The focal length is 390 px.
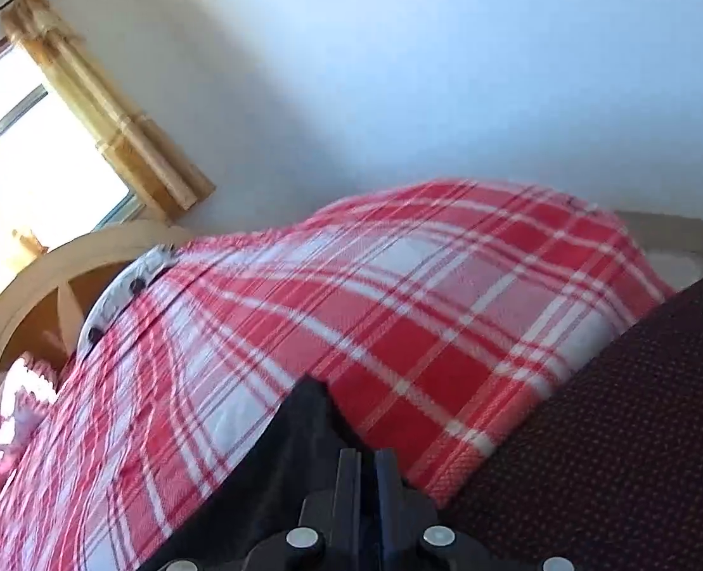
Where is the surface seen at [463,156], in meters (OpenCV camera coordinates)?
(0.379, -0.460, 1.272)

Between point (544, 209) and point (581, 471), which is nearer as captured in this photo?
point (581, 471)

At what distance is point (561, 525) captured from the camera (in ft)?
0.320

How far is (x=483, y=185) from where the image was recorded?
1.041ft

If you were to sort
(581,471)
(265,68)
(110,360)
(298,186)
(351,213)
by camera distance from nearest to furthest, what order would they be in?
(581,471) → (351,213) → (110,360) → (265,68) → (298,186)

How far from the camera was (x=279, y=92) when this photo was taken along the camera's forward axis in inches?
63.25

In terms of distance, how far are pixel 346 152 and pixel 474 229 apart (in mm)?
1485

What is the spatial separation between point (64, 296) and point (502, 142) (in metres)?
1.884

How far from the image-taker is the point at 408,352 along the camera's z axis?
0.666ft

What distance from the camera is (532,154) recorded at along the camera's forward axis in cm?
107.5

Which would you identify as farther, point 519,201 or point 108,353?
point 108,353

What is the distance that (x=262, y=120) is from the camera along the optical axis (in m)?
1.812

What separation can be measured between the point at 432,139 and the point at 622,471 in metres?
1.360

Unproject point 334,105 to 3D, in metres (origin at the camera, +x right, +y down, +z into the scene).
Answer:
(-0.072, -0.743, 1.483)

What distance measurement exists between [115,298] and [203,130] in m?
0.970

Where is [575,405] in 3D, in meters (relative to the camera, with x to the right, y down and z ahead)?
(0.092, 0.046, 0.136)

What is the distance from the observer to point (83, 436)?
54.4 centimetres

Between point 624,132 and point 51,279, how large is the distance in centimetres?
220.3

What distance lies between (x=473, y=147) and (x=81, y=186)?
1.759m

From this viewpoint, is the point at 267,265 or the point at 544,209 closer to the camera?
the point at 544,209

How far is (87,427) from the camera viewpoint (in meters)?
0.566

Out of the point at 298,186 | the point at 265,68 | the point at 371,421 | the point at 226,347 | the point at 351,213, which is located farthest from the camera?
the point at 298,186

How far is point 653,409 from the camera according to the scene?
108 mm
